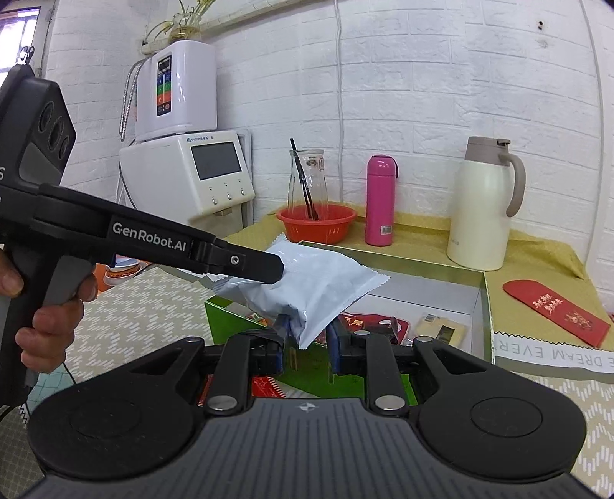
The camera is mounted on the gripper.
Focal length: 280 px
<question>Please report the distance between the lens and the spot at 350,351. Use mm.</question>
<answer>95 mm.</answer>
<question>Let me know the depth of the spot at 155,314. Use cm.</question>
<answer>About 37.0 cm.</answer>
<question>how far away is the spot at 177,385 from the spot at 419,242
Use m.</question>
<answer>My estimate is 0.646 m.</answer>
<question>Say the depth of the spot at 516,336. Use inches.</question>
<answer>About 11.5 in.</answer>
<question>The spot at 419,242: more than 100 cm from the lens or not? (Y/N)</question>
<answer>N</answer>
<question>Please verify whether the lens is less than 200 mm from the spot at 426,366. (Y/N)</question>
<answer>Y</answer>
